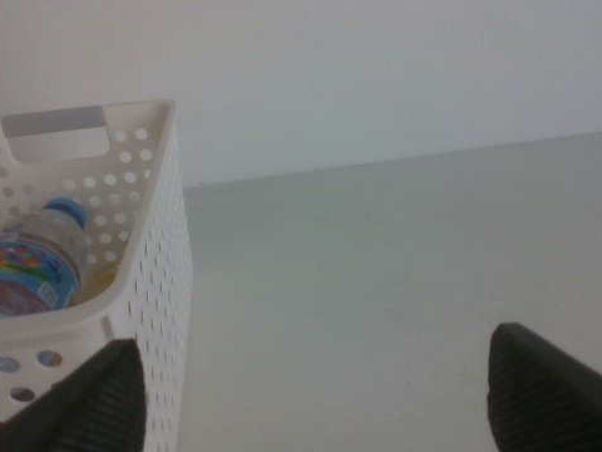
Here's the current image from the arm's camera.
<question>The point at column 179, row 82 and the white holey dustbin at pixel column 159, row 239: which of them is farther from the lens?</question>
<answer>The point at column 179, row 82.</answer>
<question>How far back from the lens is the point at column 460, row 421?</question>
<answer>328 millimetres.</answer>
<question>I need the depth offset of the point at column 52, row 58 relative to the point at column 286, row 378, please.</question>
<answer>193 millimetres.</answer>
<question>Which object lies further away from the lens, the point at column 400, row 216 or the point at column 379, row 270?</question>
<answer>The point at column 400, row 216.</answer>
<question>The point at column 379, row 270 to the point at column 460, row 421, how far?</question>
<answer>168 millimetres.</answer>
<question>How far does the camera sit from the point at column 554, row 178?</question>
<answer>595 millimetres.</answer>
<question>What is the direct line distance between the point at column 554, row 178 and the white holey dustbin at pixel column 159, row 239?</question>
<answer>450 millimetres.</answer>
